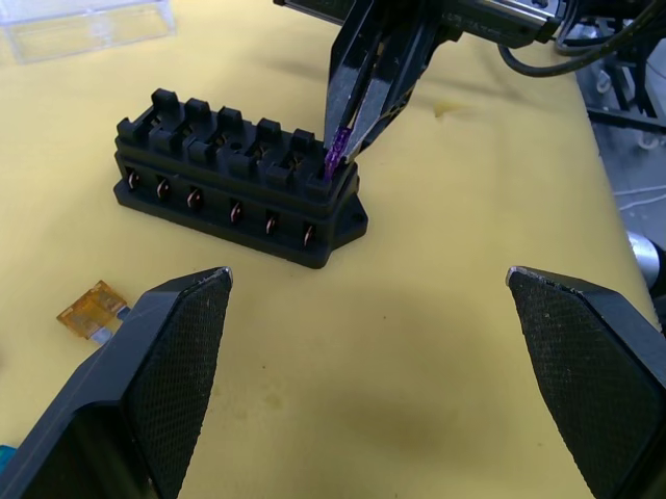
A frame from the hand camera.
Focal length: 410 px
Q: What's the distance to the purple fuse at pixel (334, 158) from the camera position?
A. 0.350 meters B. 0.153 meters C. 0.231 meters
A: B.
Q: What's the distance to the point at (104, 294) from the camera position?
A. 0.490 meters B. 0.147 meters C. 0.080 meters D. 0.268 meters
A: B.
Q: What's the distance to the point at (178, 306) from the camera position?
A. 0.017 meters B. 0.074 meters C. 0.035 meters
A: B.
Q: What's the distance to the point at (234, 179) from the camera position?
A. 0.033 meters B. 0.073 meters C. 0.159 meters
A: C.
Q: What's the distance to the point at (66, 296) from the camera position?
A. 0.076 meters B. 0.147 meters
A: B.
